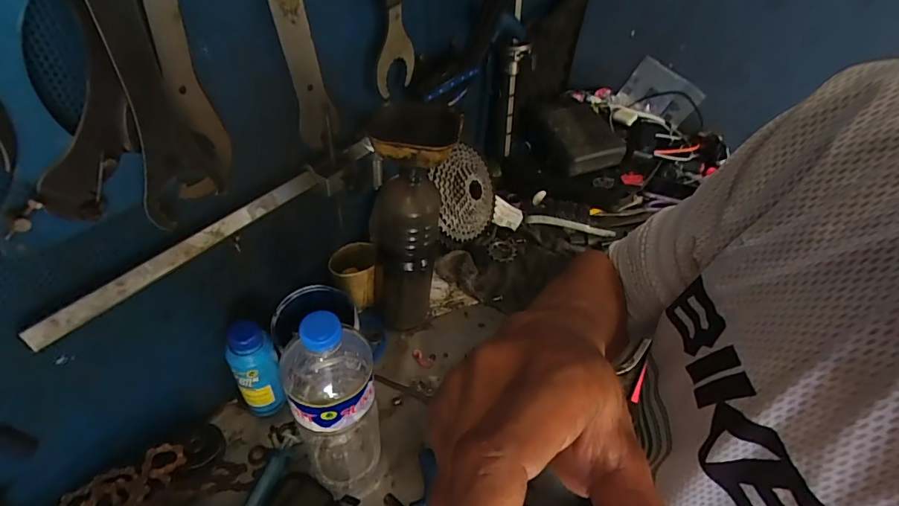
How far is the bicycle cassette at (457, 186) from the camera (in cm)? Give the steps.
Edge pixels: (455, 146), (474, 238)
Real size ≈ 16.4 cm
Size in the image = √((474 - 455)² + (238 - 146)²) = 94 px
Focal length ≈ 450 px
Depth = focal length · real size / size in the image = 450 · 16.4 / 94 = 78.5 cm
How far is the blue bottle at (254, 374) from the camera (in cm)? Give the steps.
Edge pixels: (236, 321), (275, 413)
Real size ≈ 11.5 cm
Size in the image = √((275 - 236)² + (413 - 321)²) = 100 px
Depth = focal length · real size / size in the image = 450 · 11.5 / 100 = 51.8 cm
